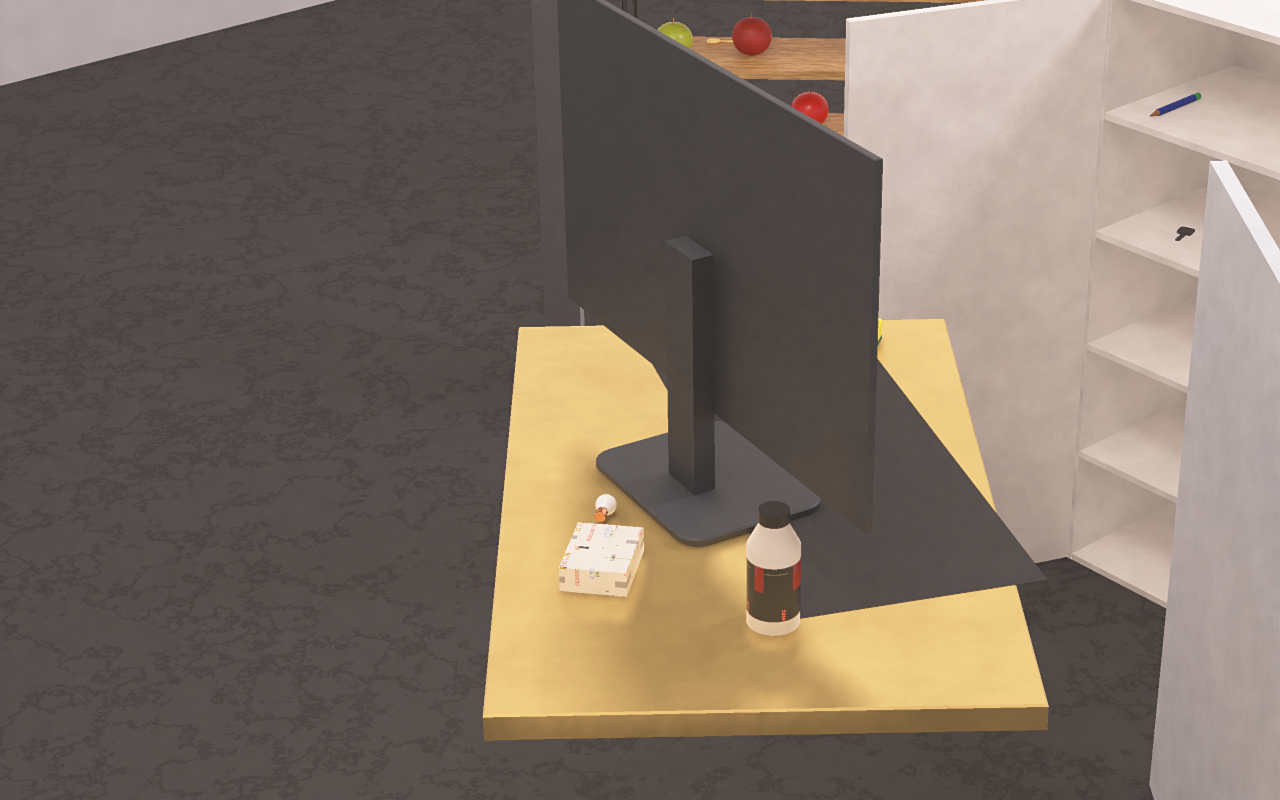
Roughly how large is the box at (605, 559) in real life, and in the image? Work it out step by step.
Physical span ~ 7.4 cm
Edges: (564, 556), (639, 562)
Span in the image = sqrt((639 - 564)**2 + (562 - 556)**2) = 75 px
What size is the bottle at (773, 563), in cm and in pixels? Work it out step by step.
Physical span ~ 13.3 cm
Edges: (773, 501), (773, 635)
Span in the image = 635 - 501 = 134 px
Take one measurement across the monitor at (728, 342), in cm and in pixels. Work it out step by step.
Physical span ~ 48.4 cm
Edges: (719, 66), (736, 536)
Span in the image = sqrt((736 - 719)**2 + (536 - 66)**2) = 470 px
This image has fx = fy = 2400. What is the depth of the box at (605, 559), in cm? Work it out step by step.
Distance = focal length * physical span / span in the image = 2400 * 7.4 / 75 = 236.8 cm
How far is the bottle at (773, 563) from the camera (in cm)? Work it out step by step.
Distance = focal length * physical span / span in the image = 2400 * 13.3 / 134 = 238.2 cm
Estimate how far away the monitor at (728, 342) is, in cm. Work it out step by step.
Distance = focal length * physical span / span in the image = 2400 * 48.4 / 470 = 247.1 cm
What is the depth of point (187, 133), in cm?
546.1
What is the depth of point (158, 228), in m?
4.981
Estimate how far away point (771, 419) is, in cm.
237.5
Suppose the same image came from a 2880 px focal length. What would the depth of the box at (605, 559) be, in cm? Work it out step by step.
Distance = focal length * physical span / span in the image = 2880 * 7.4 / 75 = 284.2 cm
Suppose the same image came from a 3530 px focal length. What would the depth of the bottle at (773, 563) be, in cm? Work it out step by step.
Distance = focal length * physical span / span in the image = 3530 * 13.3 / 134 = 350.4 cm
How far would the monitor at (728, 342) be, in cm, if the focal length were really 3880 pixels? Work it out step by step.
Distance = focal length * physical span / span in the image = 3880 * 48.4 / 470 = 399.6 cm
